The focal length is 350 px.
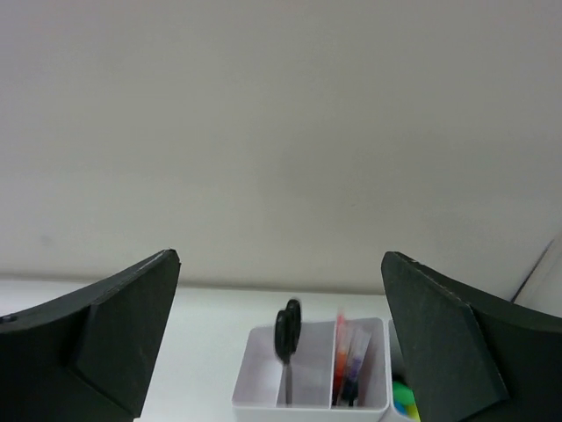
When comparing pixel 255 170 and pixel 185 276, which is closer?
pixel 255 170

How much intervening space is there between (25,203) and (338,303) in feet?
1.511

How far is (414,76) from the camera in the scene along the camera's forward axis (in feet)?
1.092

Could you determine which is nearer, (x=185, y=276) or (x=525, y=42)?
(x=525, y=42)

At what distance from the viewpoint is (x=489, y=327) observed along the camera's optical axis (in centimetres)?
7.2

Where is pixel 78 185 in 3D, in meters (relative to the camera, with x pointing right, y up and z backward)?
(-0.255, 0.030, -0.439)

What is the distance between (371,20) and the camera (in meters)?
0.302

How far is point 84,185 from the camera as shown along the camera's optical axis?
439 millimetres

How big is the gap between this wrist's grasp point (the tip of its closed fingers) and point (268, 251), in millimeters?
358

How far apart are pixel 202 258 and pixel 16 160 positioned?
26.7 centimetres

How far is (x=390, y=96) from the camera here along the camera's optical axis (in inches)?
13.66

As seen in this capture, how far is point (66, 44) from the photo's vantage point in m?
0.326

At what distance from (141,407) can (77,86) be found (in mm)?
347

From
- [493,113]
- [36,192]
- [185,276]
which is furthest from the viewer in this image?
[185,276]

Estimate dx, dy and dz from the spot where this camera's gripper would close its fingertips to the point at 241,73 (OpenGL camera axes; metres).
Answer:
(-0.035, 0.154, -0.189)

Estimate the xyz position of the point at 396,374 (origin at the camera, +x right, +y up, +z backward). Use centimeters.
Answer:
(13.2, -18.2, -38.1)

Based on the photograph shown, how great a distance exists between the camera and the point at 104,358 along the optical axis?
0.294ft

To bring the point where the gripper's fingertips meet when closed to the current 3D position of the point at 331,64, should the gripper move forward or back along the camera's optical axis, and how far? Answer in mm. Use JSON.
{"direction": "forward", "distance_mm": 180}

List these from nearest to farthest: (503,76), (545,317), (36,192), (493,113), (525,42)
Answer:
(545,317) < (525,42) < (503,76) < (493,113) < (36,192)

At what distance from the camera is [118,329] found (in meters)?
0.097

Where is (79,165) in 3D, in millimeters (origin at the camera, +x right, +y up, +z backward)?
(-242, 53, -418)

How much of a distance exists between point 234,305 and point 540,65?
1.507 ft

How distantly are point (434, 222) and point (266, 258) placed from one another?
23.7 centimetres

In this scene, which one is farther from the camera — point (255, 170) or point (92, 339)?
point (255, 170)

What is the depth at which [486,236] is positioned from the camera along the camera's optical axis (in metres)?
0.468

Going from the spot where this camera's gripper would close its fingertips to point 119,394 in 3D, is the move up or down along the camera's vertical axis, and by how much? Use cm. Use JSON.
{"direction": "down", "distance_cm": 3.2}

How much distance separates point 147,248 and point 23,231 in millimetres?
182
